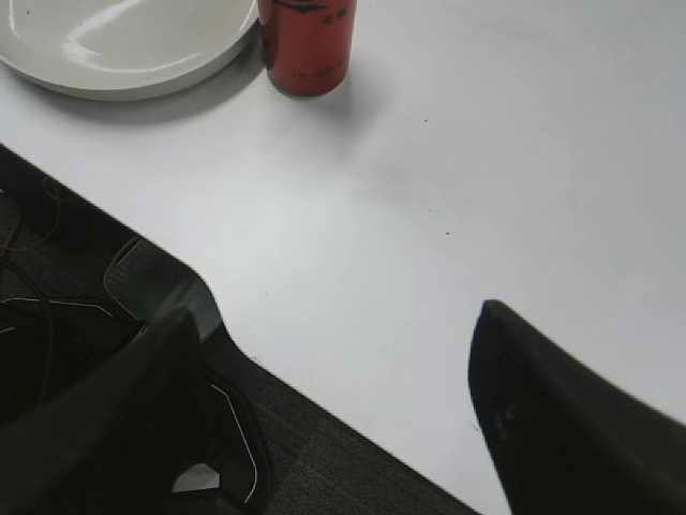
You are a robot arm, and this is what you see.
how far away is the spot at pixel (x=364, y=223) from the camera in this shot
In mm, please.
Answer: 296mm
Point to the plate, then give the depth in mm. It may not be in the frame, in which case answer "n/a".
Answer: (x=130, y=48), 326mm
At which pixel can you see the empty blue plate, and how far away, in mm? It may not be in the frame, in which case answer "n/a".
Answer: n/a
